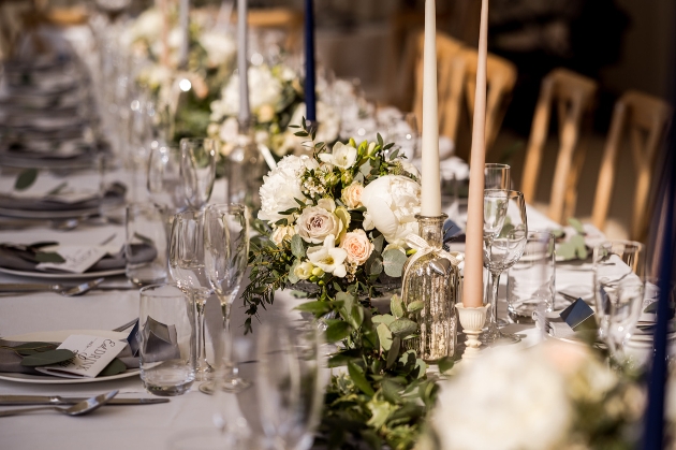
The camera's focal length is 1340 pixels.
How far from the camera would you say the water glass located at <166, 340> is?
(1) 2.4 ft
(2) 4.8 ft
2

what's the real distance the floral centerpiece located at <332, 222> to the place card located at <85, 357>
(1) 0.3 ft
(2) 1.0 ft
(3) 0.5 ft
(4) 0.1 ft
2

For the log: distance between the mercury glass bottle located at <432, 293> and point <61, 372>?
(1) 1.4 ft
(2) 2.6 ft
1

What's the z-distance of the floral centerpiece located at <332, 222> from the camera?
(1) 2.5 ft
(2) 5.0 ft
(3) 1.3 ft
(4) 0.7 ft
2

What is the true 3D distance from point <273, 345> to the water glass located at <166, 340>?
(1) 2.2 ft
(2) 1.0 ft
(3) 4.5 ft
2

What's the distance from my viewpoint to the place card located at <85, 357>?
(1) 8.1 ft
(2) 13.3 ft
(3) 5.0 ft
3

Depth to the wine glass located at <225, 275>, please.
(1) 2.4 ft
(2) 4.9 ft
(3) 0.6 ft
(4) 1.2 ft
2

